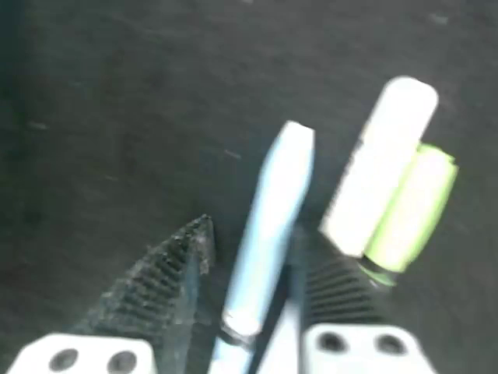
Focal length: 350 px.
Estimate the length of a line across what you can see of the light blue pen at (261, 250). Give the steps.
True size ≈ 1.8 cm
Edge pixels: (240, 244), (284, 257)
Apparent size = √((284 - 240)² + (257 - 244)²) = 46 px
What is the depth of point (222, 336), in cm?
14.7
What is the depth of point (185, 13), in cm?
11.1
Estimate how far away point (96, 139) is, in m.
0.123
